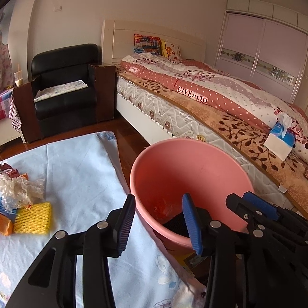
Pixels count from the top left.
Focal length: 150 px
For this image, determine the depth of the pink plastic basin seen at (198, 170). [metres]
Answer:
Maybe 0.346 metres.
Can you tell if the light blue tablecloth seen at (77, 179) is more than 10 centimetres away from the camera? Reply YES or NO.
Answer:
YES
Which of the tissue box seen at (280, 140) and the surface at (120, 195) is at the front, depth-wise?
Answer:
The surface at (120, 195), by the look of it.
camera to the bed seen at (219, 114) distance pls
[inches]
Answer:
Roughly 21.2 inches from the viewpoint.
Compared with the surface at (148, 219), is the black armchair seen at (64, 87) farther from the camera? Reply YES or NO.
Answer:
YES
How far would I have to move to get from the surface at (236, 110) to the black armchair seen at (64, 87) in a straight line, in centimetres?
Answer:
Roughly 131.8 centimetres in a straight line.
